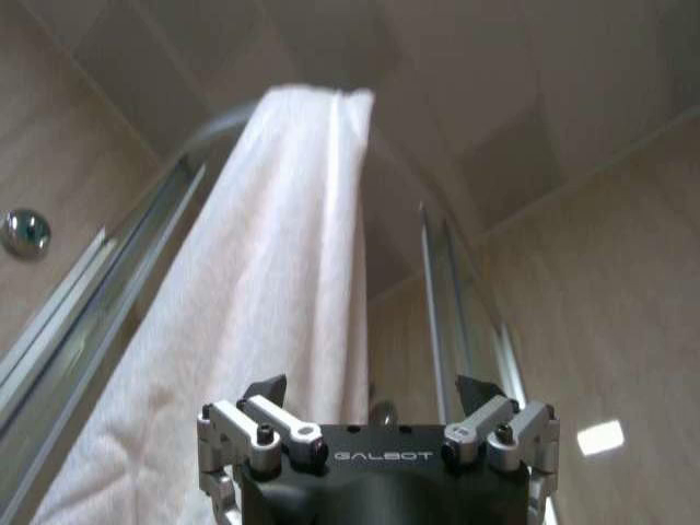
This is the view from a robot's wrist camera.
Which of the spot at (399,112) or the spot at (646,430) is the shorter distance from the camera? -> spot at (646,430)
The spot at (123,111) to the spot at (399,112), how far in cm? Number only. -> 92.0
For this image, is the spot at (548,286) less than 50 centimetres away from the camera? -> no
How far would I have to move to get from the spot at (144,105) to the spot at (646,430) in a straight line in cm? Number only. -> 154.0
